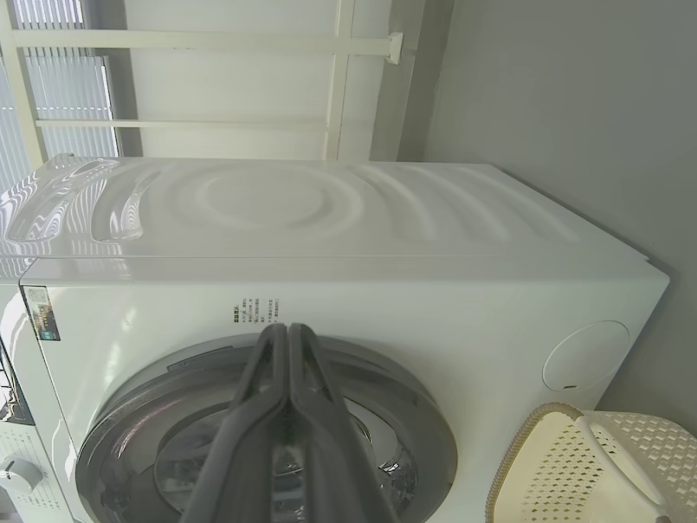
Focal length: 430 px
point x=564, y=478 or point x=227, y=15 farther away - point x=227, y=15
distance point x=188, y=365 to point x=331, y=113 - 40.0 inches
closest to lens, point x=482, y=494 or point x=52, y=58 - point x=482, y=494
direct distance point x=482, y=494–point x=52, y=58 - 56.1 inches
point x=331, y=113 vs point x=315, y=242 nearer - point x=315, y=242
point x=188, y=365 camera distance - 16.0 inches
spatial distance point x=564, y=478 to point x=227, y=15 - 49.9 inches
